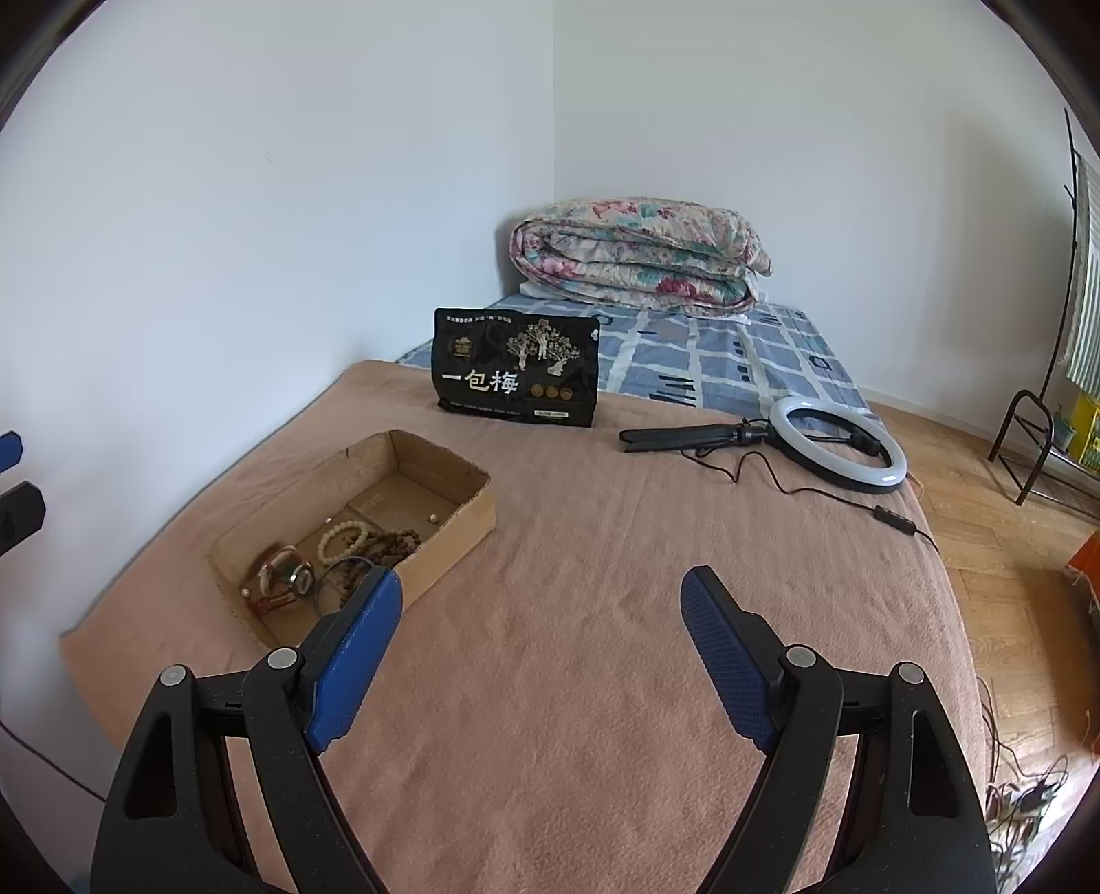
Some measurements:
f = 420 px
Checking the black snack bag at (506,364) against the cardboard box at (395,479), the one with less depth is the cardboard box.
The black snack bag at (506,364) has a width of 14.8 cm.
